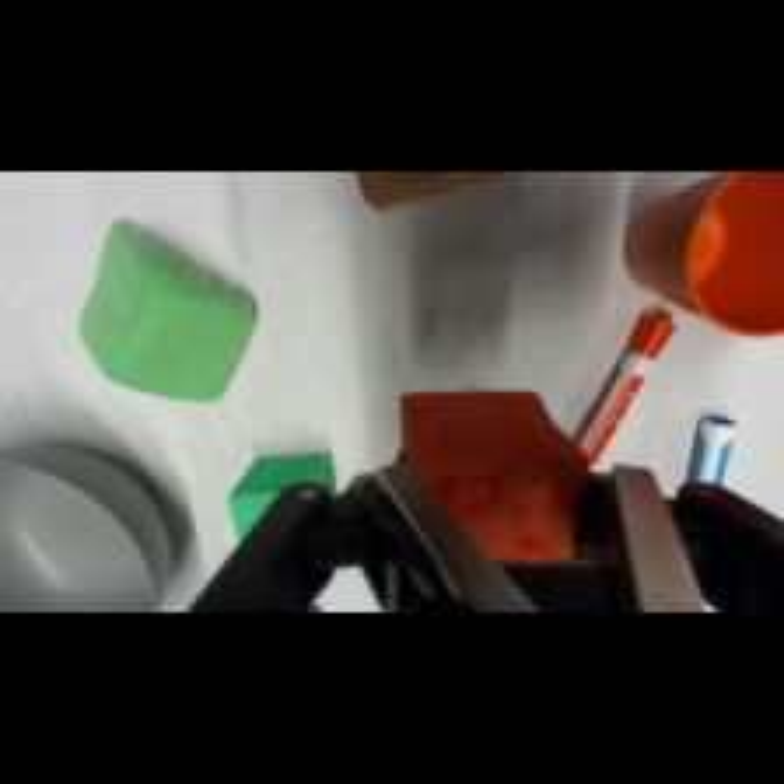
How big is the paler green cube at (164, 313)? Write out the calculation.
True size ≈ 8.4 cm
Edges: (129, 385), (191, 260)
Apparent size = sqrt((191 - 129)^2 + (385 - 260)^2) = 140 px
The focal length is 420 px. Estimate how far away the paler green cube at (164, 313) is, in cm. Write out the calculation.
Depth = focal length * true size / apparent size = 420 * 8.4 / 140 = 25.2 cm
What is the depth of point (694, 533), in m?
0.106
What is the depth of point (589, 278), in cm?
26.4
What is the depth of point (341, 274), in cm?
26.9
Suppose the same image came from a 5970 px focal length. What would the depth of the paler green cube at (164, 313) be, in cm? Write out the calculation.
Depth = focal length * true size / apparent size = 5970 * 8.4 / 140 = 358.2 cm
